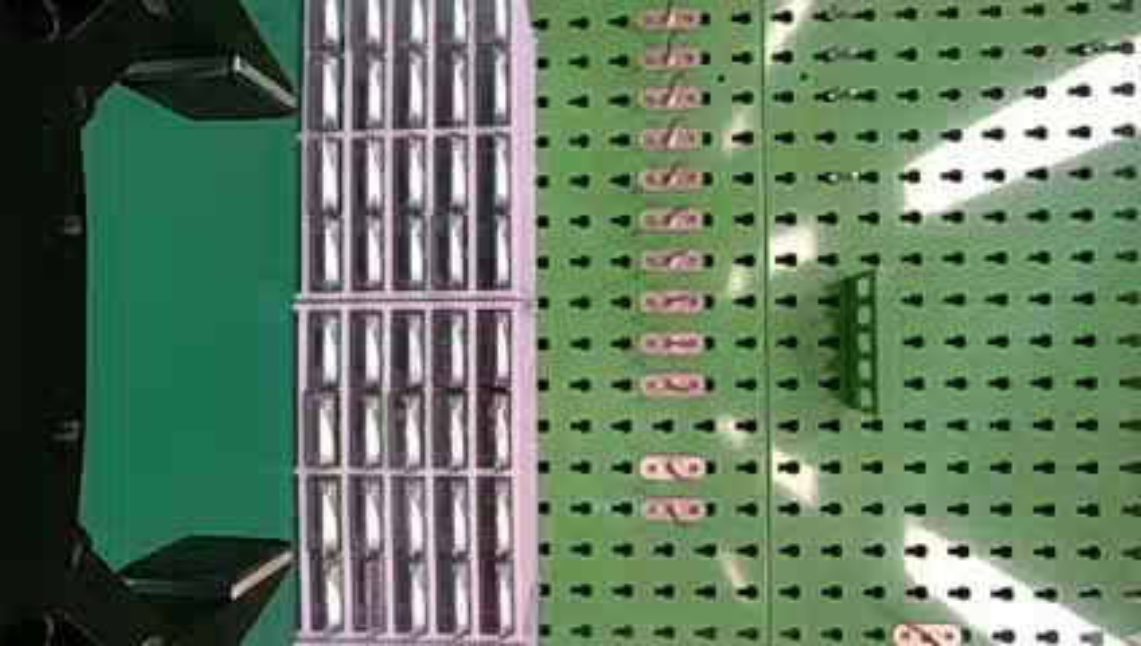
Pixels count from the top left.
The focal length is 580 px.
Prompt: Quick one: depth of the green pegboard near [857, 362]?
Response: Looks like 66 centimetres.

